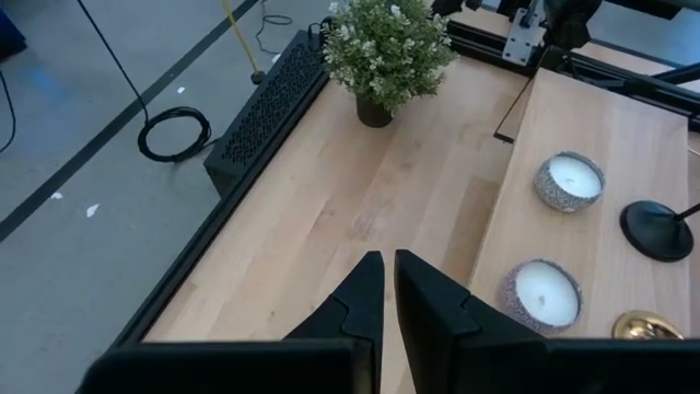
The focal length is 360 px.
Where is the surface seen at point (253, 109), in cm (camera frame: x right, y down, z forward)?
(-28.0, -25.5, 99.4)

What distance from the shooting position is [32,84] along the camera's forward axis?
5.670 ft

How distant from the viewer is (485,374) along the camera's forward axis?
0.158ft

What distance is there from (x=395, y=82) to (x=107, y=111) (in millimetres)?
1747

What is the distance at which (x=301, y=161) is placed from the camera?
22.39 inches

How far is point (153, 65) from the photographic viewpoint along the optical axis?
6.095 feet

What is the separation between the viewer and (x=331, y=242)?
50.3cm

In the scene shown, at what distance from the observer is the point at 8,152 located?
1.522m

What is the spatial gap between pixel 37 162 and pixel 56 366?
0.886 metres

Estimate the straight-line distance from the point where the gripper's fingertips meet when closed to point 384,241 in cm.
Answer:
40.3

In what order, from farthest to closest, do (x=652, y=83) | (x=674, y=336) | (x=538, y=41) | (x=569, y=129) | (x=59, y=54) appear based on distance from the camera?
(x=59, y=54)
(x=538, y=41)
(x=652, y=83)
(x=569, y=129)
(x=674, y=336)

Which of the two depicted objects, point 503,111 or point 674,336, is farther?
point 503,111

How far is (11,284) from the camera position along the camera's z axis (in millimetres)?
1254

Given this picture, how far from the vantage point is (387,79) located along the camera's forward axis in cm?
46.2

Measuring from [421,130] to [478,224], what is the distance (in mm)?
194

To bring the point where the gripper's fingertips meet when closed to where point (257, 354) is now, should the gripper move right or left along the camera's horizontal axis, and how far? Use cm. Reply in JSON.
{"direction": "left", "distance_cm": 2.0}

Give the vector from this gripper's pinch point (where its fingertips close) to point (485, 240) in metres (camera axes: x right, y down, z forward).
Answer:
(0.123, 0.021, 0.246)

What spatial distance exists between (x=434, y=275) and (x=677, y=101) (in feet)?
2.770

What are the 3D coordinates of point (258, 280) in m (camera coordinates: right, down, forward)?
(-0.124, 0.106, 0.468)

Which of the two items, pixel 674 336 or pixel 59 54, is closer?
pixel 674 336

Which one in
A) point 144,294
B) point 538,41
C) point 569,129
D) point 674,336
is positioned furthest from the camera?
point 144,294

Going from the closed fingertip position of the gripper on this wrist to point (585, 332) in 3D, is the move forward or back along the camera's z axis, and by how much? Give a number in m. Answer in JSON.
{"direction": "forward", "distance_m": 0.204}

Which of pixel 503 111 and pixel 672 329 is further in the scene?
pixel 503 111

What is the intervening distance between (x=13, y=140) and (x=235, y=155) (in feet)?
4.534

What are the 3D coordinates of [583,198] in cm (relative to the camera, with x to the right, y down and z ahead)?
(22.7, -0.2, 34.6)

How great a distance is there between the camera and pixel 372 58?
0.449m

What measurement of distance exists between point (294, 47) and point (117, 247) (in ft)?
3.291
